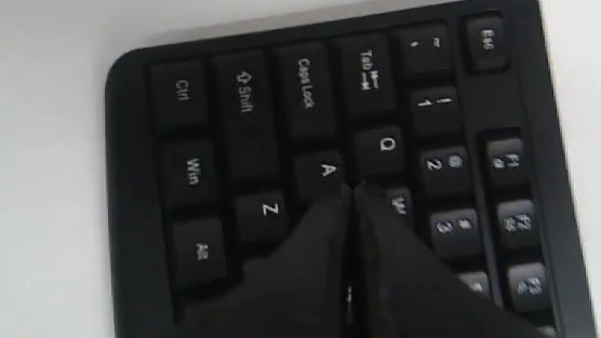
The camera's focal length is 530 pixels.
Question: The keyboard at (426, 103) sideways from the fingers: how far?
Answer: 2.4 centimeters right

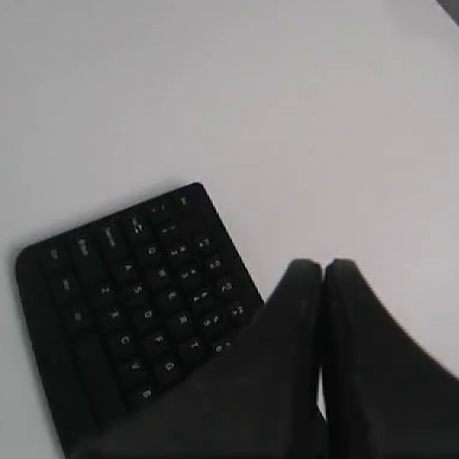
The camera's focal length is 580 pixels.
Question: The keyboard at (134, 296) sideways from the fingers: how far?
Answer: 12.3 centimeters left

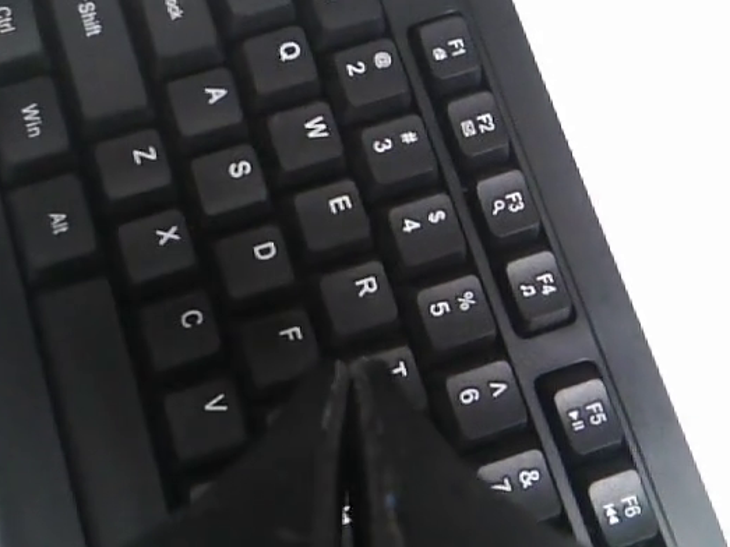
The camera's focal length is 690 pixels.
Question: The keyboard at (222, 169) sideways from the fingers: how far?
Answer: 2.7 centimeters left

